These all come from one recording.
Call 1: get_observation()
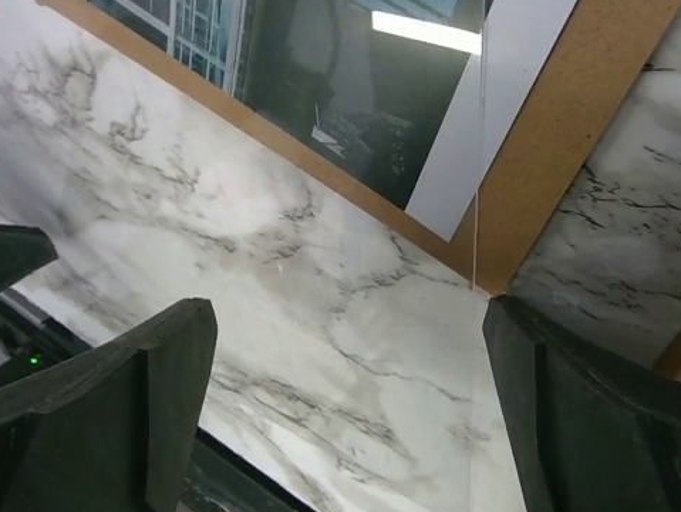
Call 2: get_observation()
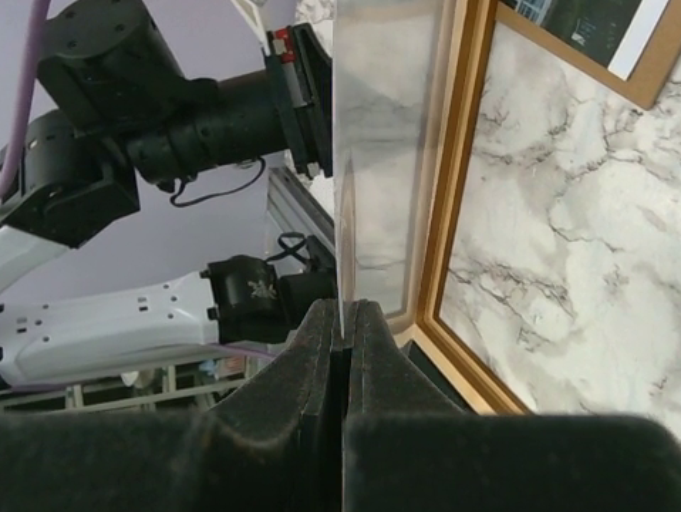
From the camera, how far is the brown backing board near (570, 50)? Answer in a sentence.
I'd say 30.1 cm.
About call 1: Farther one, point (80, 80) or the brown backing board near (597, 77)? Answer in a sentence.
Point (80, 80) is the more distant one.
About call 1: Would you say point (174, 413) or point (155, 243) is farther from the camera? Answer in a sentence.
Point (155, 243) is the more distant one.
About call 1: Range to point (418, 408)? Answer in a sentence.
That's 19.9 cm.
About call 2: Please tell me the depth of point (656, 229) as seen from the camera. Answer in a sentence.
I'd estimate 26.7 cm.
